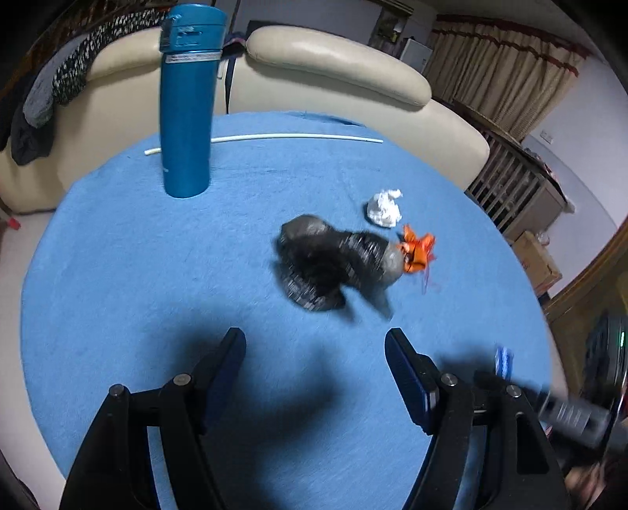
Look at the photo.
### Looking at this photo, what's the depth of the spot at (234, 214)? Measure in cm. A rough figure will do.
26

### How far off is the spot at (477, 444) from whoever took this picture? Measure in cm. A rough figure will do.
15

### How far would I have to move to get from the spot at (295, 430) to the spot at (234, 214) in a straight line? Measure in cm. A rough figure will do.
22

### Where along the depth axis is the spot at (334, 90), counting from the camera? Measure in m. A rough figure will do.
0.50

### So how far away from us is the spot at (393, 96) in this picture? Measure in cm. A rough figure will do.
51

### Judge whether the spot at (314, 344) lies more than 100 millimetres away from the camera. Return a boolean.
true

